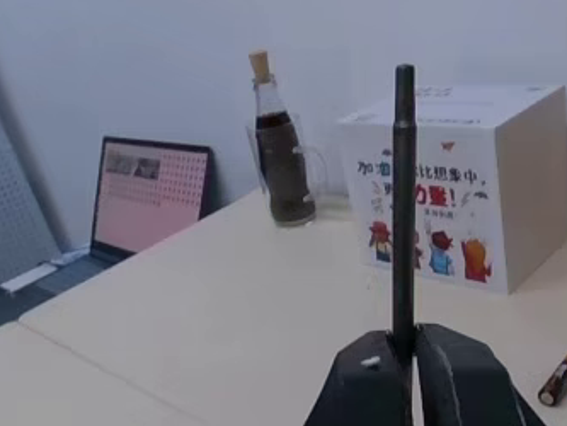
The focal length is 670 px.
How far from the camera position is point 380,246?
0.635 metres

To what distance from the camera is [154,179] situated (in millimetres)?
1142

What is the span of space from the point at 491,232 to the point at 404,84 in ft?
1.487

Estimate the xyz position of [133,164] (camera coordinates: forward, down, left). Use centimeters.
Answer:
(119.3, -8.1, 25.6)

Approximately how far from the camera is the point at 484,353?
8.0 cm

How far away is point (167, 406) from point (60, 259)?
0.842 m

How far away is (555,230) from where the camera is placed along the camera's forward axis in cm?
58.5

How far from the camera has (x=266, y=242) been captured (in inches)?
30.45

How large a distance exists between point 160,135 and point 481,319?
2.383ft

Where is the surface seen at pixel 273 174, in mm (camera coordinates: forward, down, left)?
(781, -42, 10)

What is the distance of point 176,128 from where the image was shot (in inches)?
42.67

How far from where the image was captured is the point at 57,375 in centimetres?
61.7

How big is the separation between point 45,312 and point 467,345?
2.413 feet

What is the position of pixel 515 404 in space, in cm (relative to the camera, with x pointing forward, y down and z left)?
(7.0, 2.1, -2.6)

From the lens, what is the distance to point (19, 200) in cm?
154.2

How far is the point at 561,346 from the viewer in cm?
47.1
